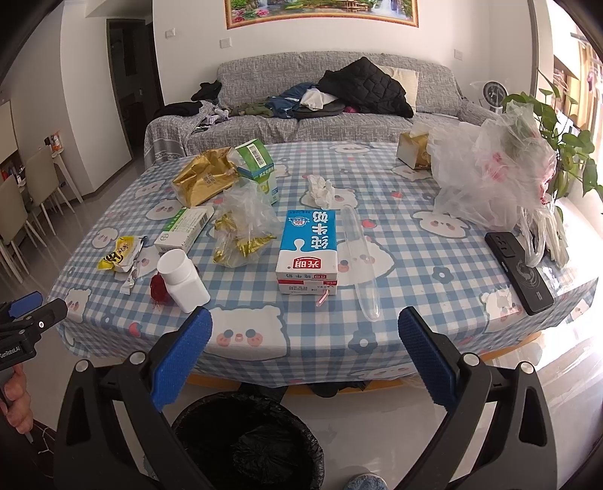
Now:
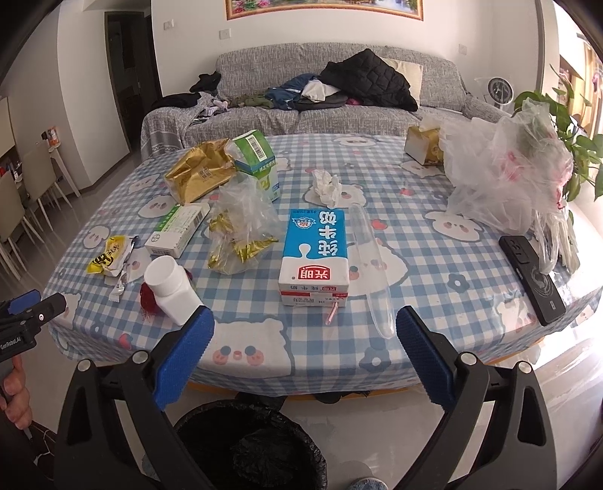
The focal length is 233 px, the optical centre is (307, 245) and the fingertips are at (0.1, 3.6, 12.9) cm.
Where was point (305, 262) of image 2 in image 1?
[299, 254]
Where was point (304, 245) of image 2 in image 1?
[299, 240]
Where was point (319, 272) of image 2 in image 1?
[311, 262]
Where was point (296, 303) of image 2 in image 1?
[291, 292]
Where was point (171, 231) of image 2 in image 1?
[179, 230]
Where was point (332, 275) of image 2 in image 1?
[323, 265]
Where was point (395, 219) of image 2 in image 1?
[384, 218]
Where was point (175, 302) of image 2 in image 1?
[184, 290]
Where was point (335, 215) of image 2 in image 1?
[327, 214]
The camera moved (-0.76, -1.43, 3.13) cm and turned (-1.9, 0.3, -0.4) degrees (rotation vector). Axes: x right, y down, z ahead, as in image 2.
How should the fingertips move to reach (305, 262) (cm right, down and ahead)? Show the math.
In image 1: (299, 254)
Lens distortion: small
Corrected for the turn = (299, 254) rotated by (1.9, -0.3, 0.4) degrees = (298, 246)
Shift in y = 246 - 262 = -16 px
Pixels from centre = 246 - 245 = 1 px
Depth = (focal length * move down - pixels from centre * move ahead) / shift = (233 * (-1.43) - 1 * 3.13) / (-16) = (-333.19 - 3.13) / (-16) = -336.32 / (-16) = 21.0 cm
Right of the camera = (x - centre x) * depth / focal length = (305 - 307) * 21.0 / 233 = -0.2 cm
Down from the camera = (y - centre y) * depth / focal length = (262 - 245) * 21.0 / 233 = 1.5 cm
Offset = (right, down, depth) - fingertips = (-0.2, 1.5, 21.0) - (0.1, 3.6, 12.9) = (-0.3, -2.1, 8.1) cm
Between the fingers? no
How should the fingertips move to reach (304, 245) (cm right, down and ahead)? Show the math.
In image 1: (299, 240)
Lens distortion: small
Corrected for the turn = (299, 240) rotated by (1.9, -0.3, 0.4) degrees = (298, 232)
Shift in y = 232 - 245 = -13 px
Pixels from centre = 232 - 245 = -13 px
Depth = (focal length * move down - pixels from centre * move ahead) / shift = (233 * (-1.43) - (-13) * 3.13) / (-13) = (-333.19 - (-40.69)) / (-13) = -292.5 / (-13) = 22.5 cm
Right of the camera = (x - centre x) * depth / focal length = (304 - 307) * 22.5 / 233 = -0.3 cm
Down from the camera = (y - centre y) * depth / focal length = (245 - 245) * 22.5 / 233 = 0.0 cm
Offset = (right, down, depth) - fingertips = (-0.3, 0.0, 22.5) - (0.1, 3.6, 12.9) = (-0.4, -3.6, 9.6) cm
Between the fingers? no
